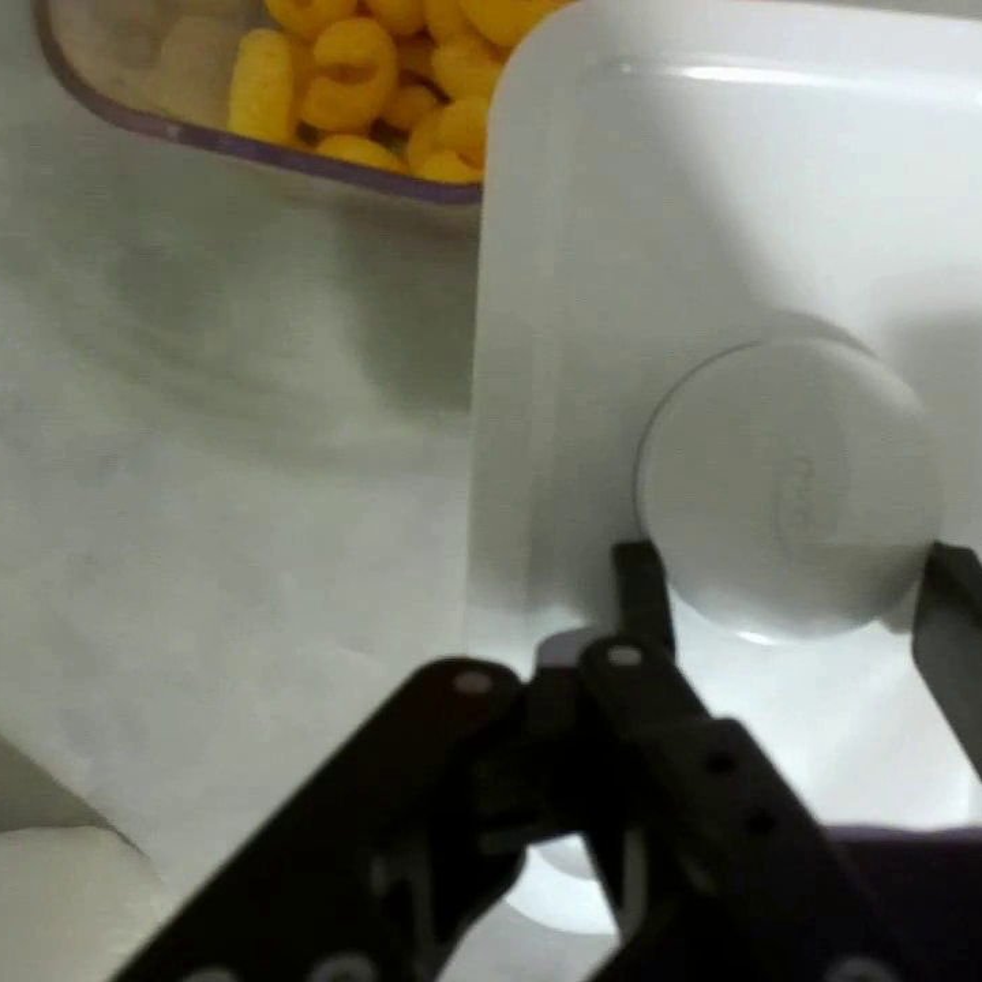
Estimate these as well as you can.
Straight-line distance, the white lid at column 825, row 191 to the raised round button at column 789, row 465: 5.0 cm.
The physical width of the raised round button at column 789, row 465 comes out to 5.3 cm.
The estimated depth of the raised round button at column 789, row 465 from the camera is 17.3 cm.
